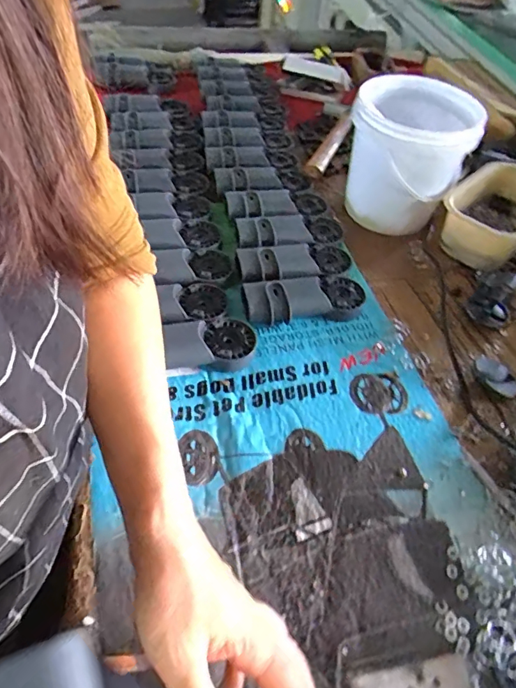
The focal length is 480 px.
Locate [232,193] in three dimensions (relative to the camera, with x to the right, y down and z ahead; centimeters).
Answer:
(-4.0, -23.2, 73.0)

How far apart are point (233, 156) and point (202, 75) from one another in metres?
0.325

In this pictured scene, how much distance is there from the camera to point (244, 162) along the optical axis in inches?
31.36

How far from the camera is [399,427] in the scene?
1.752ft

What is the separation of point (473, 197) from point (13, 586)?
2.730ft

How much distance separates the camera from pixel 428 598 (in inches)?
16.66

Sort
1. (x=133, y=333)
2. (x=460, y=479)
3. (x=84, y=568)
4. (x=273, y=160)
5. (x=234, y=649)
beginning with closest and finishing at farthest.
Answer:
(x=234, y=649) → (x=133, y=333) → (x=84, y=568) → (x=460, y=479) → (x=273, y=160)

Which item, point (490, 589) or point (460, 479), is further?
point (460, 479)

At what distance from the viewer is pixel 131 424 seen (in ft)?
0.958

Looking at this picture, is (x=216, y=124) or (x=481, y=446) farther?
(x=216, y=124)

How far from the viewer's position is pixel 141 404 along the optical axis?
298 millimetres

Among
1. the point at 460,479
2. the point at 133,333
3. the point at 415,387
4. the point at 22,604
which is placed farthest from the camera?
the point at 415,387

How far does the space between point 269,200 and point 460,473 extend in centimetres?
45.7

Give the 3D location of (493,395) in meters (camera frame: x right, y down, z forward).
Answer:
(0.279, 0.060, 0.564)

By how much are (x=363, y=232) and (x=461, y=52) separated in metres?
0.648

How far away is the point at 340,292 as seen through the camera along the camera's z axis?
637 mm

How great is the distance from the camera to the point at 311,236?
0.691 metres

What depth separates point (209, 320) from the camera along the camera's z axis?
22.88 inches

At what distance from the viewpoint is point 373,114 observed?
2.096 feet

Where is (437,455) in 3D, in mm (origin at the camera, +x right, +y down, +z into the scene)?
(194, 120, 514)

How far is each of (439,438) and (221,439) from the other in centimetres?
24.1

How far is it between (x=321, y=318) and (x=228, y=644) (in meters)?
0.430
